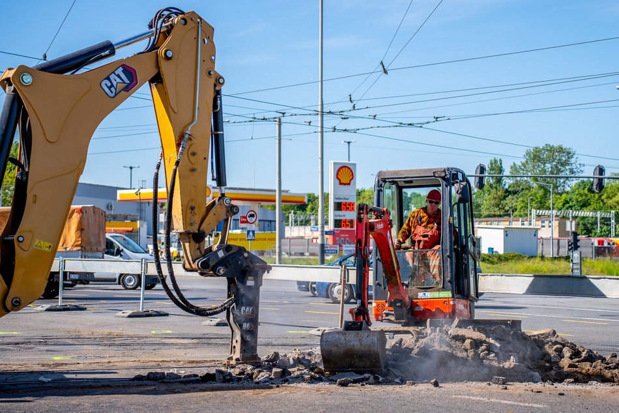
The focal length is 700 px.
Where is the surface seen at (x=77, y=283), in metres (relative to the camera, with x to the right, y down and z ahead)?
(-8.99, 2.99, 27.30)

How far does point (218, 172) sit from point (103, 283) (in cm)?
2073

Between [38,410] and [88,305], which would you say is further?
[88,305]

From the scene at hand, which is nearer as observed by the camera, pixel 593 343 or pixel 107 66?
pixel 107 66

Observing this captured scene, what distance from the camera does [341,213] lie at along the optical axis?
110 feet

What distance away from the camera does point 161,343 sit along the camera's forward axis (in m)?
11.5

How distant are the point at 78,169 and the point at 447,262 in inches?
212

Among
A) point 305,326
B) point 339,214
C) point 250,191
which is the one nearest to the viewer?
point 305,326

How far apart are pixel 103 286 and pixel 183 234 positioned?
21.5m

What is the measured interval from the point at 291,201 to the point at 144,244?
39.9 ft

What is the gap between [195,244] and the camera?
8008 millimetres

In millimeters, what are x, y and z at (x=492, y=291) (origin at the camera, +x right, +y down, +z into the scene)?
(3446, 1603, 13289)

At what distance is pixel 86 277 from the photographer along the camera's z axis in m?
23.4

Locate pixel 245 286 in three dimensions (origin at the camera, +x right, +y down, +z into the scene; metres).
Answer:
(-0.77, 0.97, 8.54)

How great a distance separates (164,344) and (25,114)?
5622mm

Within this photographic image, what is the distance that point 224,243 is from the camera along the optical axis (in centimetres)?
837

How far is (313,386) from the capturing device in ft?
25.0

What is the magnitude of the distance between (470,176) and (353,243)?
6761 mm

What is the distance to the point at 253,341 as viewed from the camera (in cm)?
857

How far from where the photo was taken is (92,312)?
1688 cm

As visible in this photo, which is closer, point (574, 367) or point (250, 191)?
point (574, 367)

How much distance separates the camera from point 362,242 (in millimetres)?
8414

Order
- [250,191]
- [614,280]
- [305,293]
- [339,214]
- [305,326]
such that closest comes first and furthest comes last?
[614,280] < [305,326] < [305,293] < [339,214] < [250,191]
